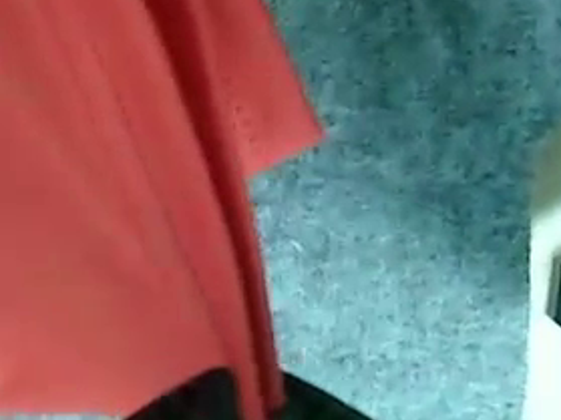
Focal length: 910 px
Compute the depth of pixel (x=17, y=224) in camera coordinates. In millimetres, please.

145 mm

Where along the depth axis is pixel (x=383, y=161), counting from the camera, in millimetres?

169 mm

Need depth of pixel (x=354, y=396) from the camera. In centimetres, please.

18.4 cm

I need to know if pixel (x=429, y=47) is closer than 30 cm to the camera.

Yes

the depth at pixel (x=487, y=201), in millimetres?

171 mm

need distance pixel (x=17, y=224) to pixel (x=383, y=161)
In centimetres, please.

6.6 cm

